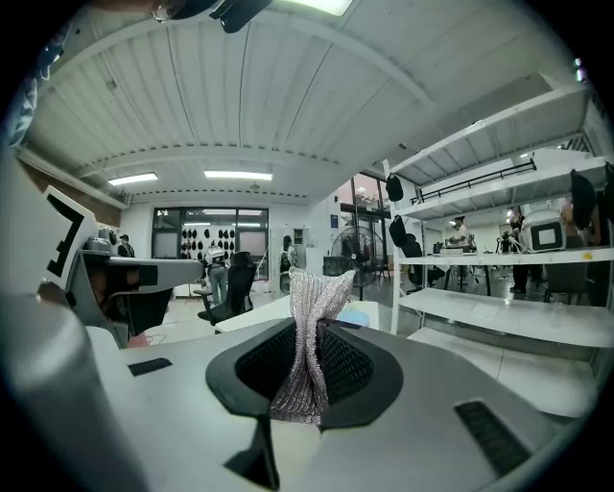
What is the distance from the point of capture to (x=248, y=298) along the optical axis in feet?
5.069

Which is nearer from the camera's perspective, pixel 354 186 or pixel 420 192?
pixel 420 192

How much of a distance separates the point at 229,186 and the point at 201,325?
10.132 ft

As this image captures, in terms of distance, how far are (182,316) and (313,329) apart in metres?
3.202

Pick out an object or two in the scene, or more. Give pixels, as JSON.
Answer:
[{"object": "plate", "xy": [360, 315]}]

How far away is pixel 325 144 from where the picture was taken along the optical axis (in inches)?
81.97

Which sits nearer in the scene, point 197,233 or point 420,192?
point 420,192

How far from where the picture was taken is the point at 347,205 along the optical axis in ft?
16.459

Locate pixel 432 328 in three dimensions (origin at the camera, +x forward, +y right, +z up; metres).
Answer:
(1.232, 1.436, -0.928)

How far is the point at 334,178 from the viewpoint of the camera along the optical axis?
9.764 feet

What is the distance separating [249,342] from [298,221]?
163.83 inches

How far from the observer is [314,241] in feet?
13.639

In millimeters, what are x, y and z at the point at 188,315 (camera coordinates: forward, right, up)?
(2074, -2210, -1253)

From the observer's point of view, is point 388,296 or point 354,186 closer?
point 388,296

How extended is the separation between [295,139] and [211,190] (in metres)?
2.706

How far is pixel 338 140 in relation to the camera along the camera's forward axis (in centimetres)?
198.0

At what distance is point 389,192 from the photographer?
3.794 feet

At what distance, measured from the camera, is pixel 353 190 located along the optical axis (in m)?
5.134
